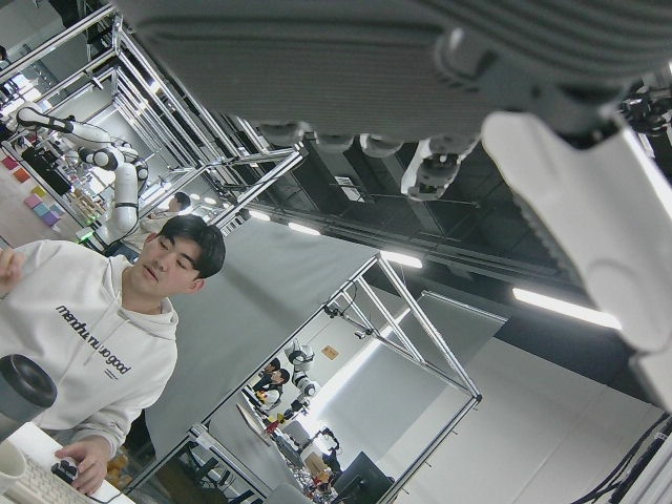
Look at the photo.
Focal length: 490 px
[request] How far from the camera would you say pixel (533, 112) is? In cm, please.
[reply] 7.8cm
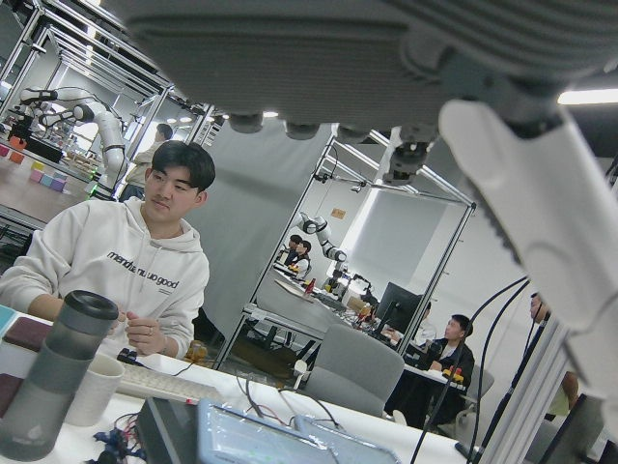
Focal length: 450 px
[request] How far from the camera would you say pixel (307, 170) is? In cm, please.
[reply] 244.0cm
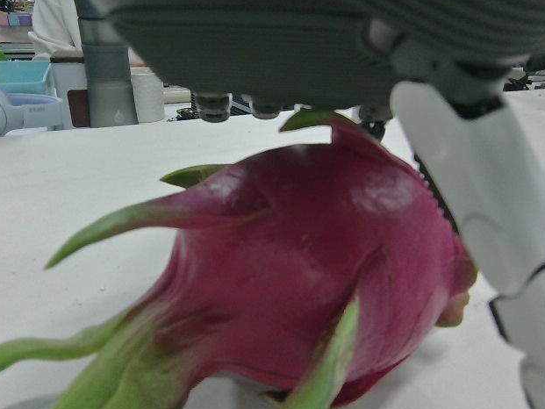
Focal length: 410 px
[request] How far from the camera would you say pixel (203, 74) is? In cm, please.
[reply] 9.2cm
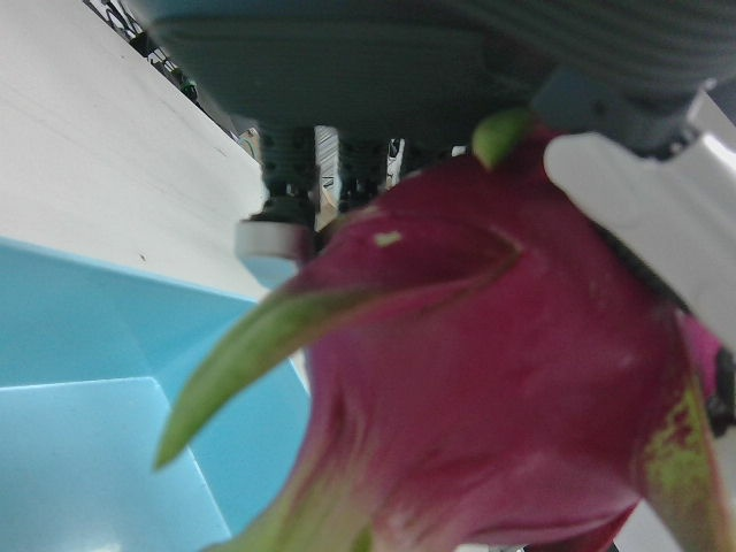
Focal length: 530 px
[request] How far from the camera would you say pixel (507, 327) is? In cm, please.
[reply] 9.0cm
